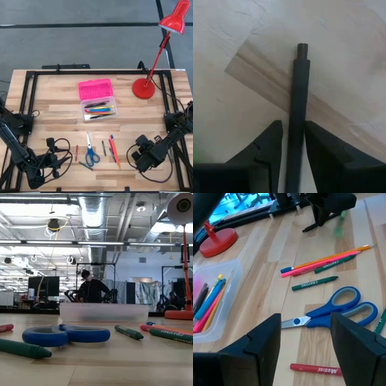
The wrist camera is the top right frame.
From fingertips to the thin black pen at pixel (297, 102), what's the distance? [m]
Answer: 0.017 metres
